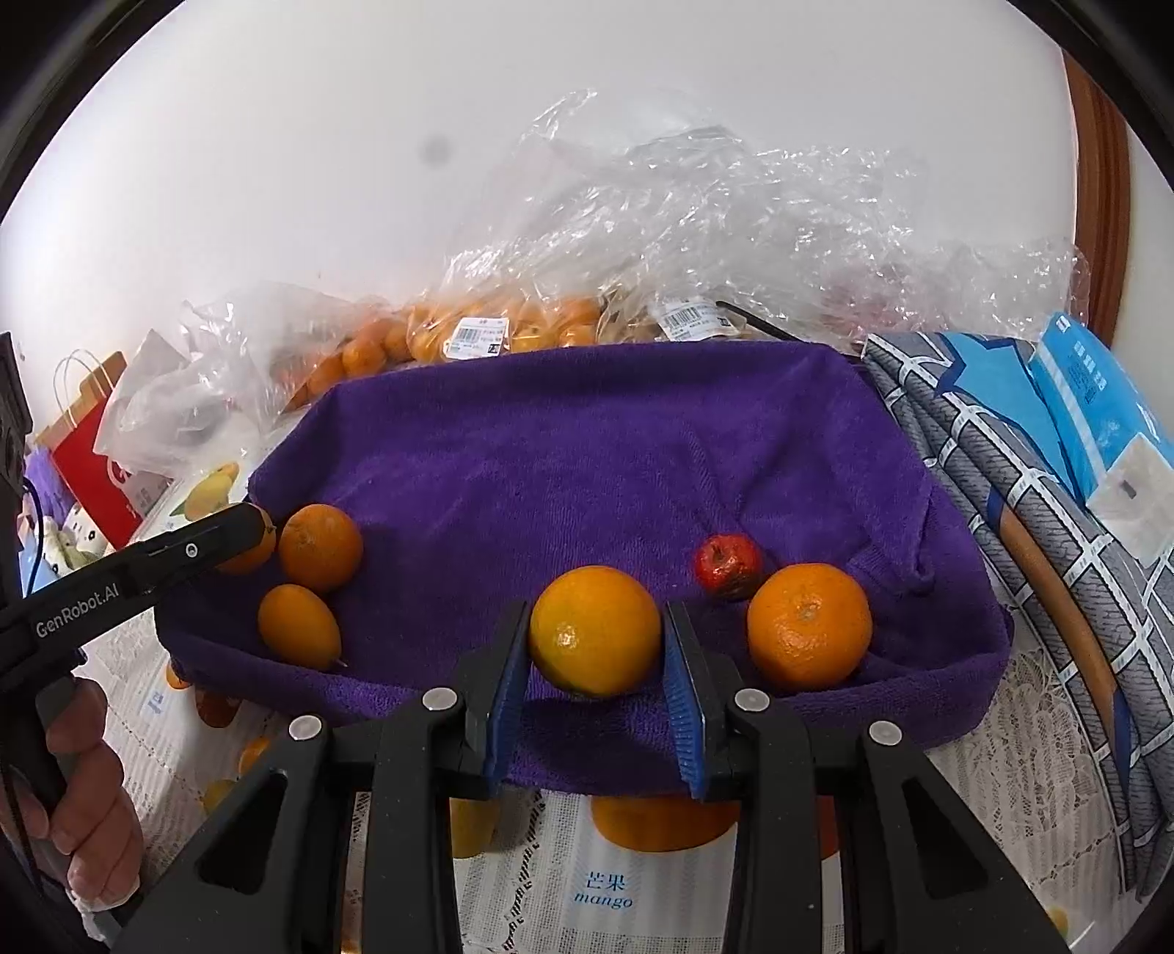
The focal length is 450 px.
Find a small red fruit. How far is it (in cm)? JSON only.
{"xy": [728, 566], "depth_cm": 14.7}
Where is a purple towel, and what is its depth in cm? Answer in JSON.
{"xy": [588, 470], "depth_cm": 22.0}
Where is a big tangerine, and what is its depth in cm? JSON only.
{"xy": [809, 626], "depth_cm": 11.5}
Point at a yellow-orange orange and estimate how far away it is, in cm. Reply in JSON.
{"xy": [595, 632], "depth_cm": 9.9}
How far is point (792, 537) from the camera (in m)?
0.17
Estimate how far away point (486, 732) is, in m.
0.07
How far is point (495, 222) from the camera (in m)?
0.35
